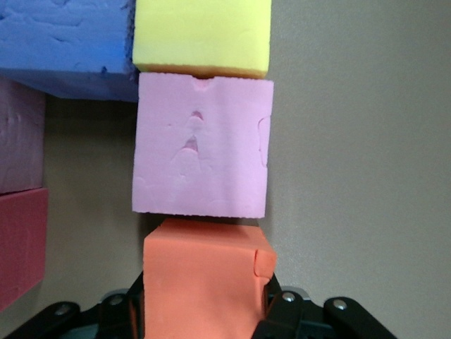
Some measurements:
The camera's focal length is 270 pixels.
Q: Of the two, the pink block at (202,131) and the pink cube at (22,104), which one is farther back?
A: The pink cube sits farther back.
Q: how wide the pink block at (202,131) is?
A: Looks like 5.8 cm.
